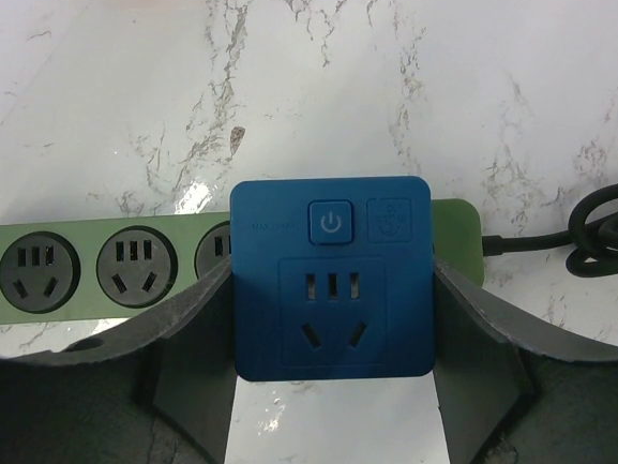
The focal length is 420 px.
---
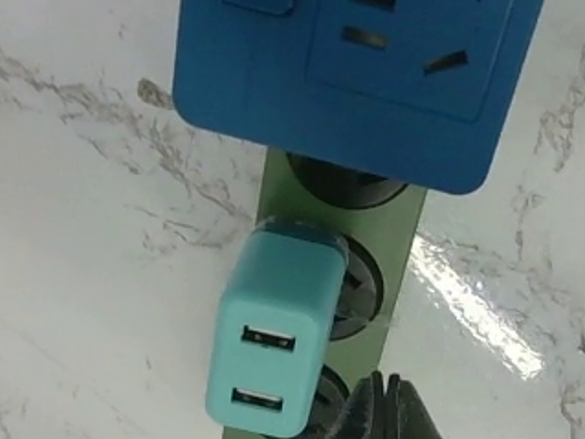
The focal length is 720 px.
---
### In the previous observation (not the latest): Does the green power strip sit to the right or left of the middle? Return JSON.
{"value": "right"}

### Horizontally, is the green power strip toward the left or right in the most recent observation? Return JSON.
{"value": "right"}

